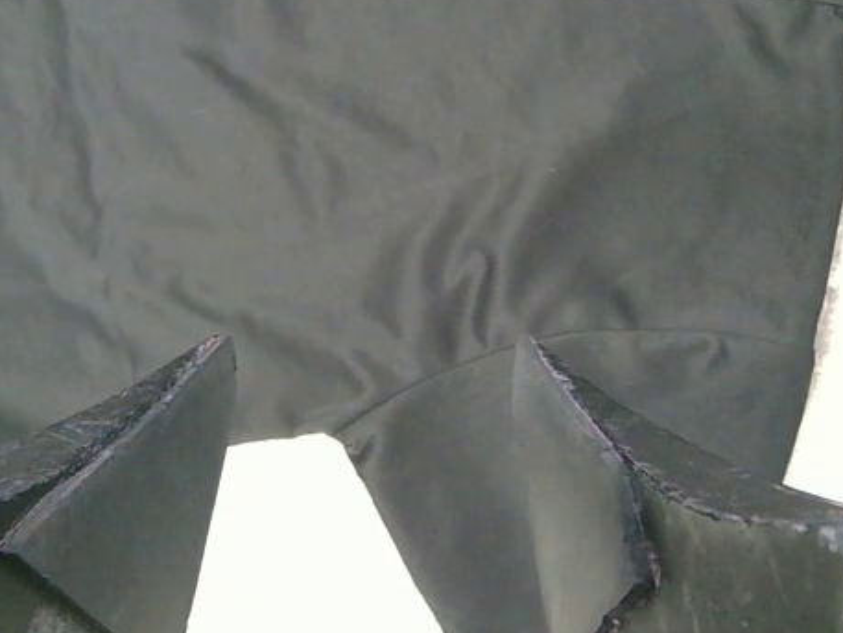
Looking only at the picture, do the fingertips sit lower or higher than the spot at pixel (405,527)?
Higher.
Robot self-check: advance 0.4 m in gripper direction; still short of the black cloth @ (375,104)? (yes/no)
No.
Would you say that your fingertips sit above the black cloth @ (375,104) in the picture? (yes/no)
No.
